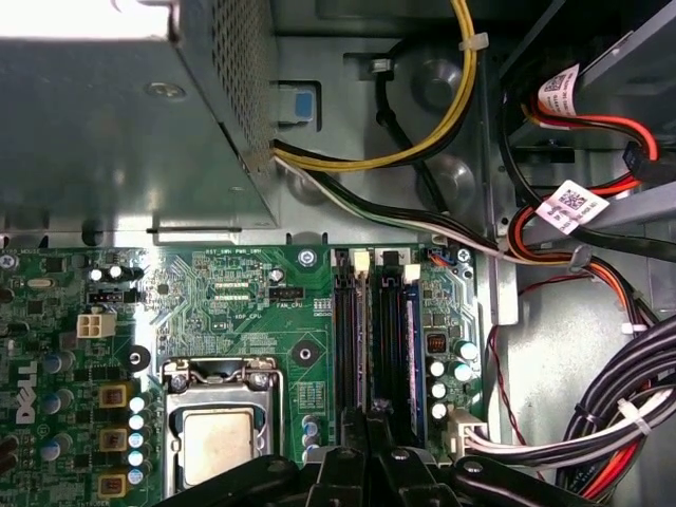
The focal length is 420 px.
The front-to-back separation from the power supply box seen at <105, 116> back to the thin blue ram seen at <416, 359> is 10.4 centimeters.
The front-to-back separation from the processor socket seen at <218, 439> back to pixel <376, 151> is 3.2 centimeters.
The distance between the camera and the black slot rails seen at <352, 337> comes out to 18.7 centimeters.
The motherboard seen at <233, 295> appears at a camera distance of 19.0 centimeters.
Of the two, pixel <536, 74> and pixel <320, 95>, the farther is pixel <320, 95>.
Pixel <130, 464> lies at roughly 17.7 centimeters from the camera.
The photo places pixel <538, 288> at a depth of 21.3 centimeters.
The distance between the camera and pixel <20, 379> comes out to 18.2 centimeters.
